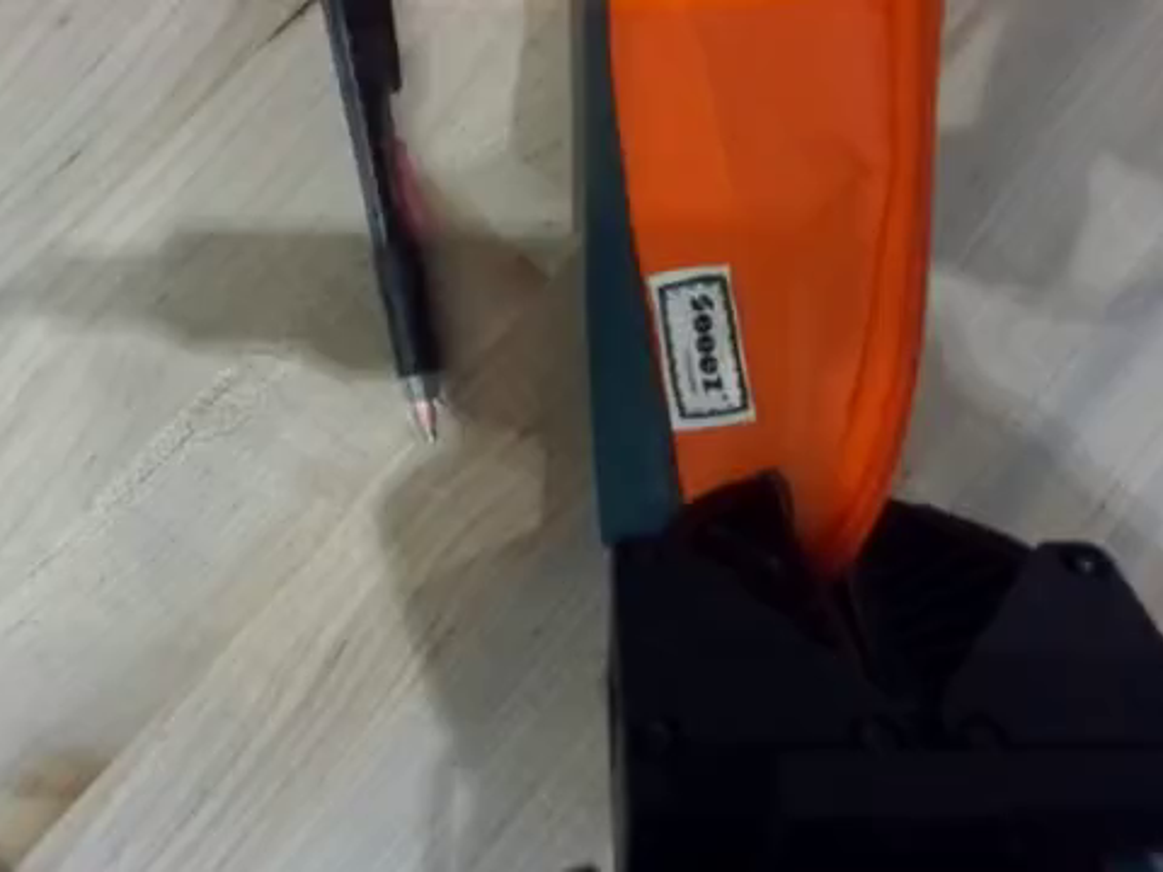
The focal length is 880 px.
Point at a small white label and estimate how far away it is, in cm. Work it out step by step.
Pixel: (694, 323)
Edges: (688, 268), (714, 424)
Span in the image = √((714 − 688)² + (424 − 268)²) = 158 px
Physical span ≈ 3.4 cm
Depth = focal length × physical span / span in the image = 880 × 3.4 / 158 = 18.9 cm
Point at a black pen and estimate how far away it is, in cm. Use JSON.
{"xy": [371, 44], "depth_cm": 22.1}
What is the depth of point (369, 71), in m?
0.220
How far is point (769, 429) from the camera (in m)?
0.182
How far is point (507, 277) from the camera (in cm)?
23.8
